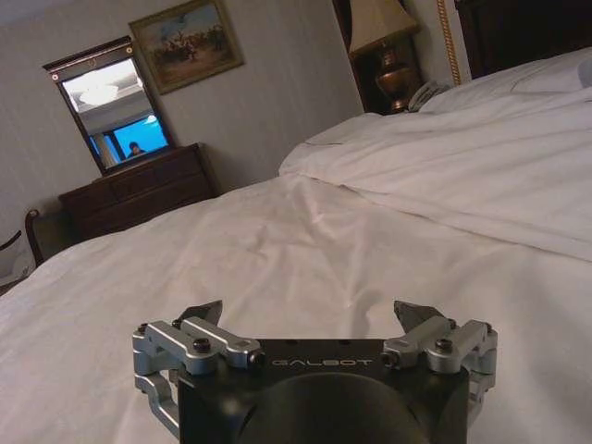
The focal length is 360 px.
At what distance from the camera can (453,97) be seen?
4.550 feet

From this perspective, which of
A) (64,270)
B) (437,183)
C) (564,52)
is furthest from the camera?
(564,52)

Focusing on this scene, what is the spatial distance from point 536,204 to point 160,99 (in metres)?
3.306

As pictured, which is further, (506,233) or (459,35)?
(459,35)

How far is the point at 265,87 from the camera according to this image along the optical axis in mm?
3252

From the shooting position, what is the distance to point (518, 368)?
0.250 metres

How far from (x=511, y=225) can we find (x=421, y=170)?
173 millimetres

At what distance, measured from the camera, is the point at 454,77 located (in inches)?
76.40

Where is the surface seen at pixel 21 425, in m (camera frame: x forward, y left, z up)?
(0.383, 0.288, -0.215)

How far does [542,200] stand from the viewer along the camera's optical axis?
33.2 cm

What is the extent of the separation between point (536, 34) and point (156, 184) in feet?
8.241

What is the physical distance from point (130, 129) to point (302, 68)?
1613mm

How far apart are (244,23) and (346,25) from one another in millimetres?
876

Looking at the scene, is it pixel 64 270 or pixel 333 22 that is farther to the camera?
pixel 333 22

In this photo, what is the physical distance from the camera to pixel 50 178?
3142mm

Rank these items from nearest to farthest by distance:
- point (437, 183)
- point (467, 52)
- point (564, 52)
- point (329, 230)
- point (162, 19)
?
1. point (437, 183)
2. point (329, 230)
3. point (564, 52)
4. point (467, 52)
5. point (162, 19)

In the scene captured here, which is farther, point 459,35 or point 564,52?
point 459,35

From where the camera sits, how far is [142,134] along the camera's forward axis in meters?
3.162

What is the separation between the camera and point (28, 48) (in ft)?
9.526

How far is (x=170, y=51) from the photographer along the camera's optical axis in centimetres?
306.6

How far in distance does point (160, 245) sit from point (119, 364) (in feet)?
1.659

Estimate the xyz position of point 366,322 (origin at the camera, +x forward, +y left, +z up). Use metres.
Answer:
(0.342, -0.071, -0.092)

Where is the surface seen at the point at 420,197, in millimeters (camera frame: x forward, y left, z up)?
(503, -178, 38)
